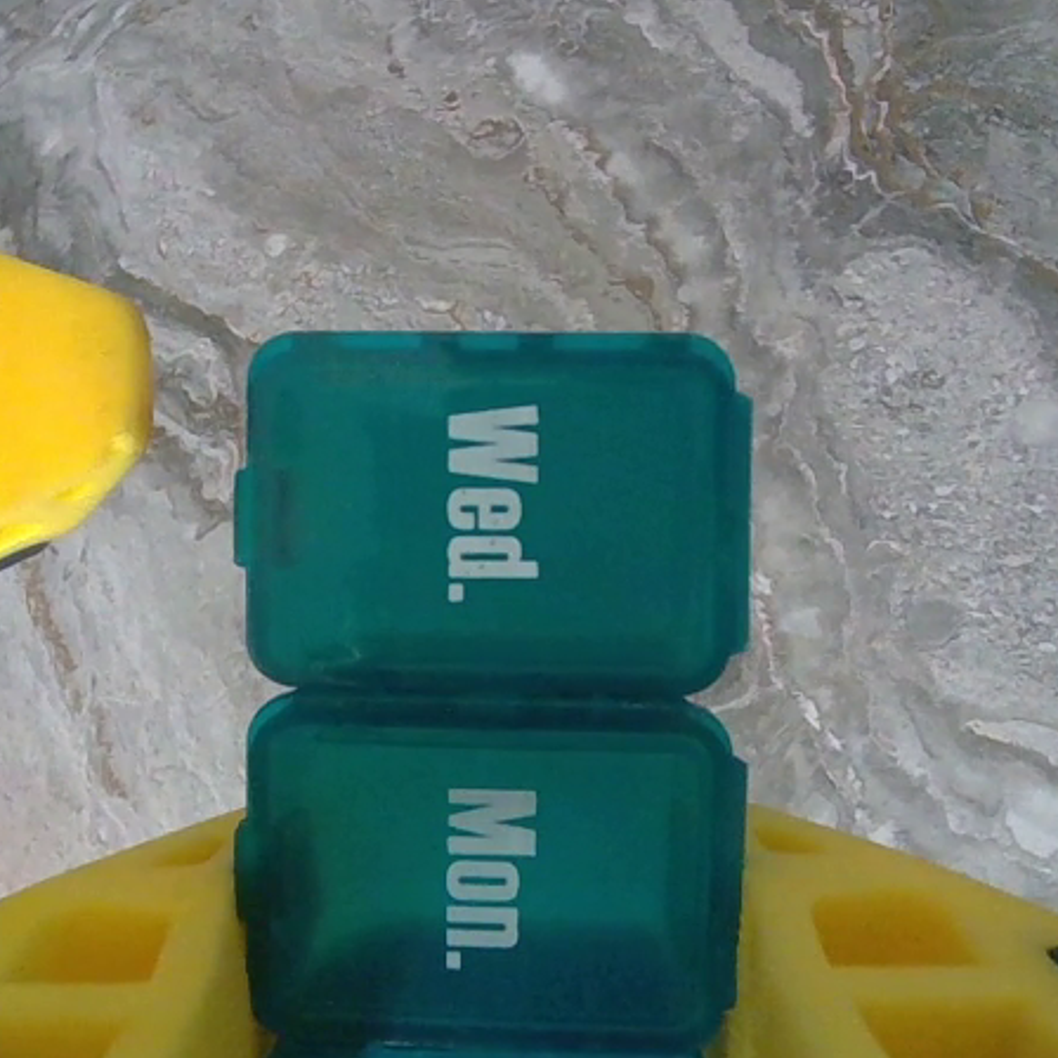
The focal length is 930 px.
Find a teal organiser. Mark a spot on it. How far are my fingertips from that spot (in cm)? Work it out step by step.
Where the fingertips would meet: pixel (488, 850), depth ≈ 9.3 cm
Teal organiser: pixel (492, 525), depth ≈ 7.1 cm
Ahead = object depth - fingertip depth = 7.1 - 9.3 = -2.2 cm
Right of the fingertips ≈ 0.0 cm
Down from the fingertips ≈ -3.4 cm
Straight-line distance = √(ahead² + right² + down²) = √((-2.2)² + 0.0² + (-3.4)²) = 4.0 cm
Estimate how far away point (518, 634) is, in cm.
7.1
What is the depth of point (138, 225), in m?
0.395
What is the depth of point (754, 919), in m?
0.068
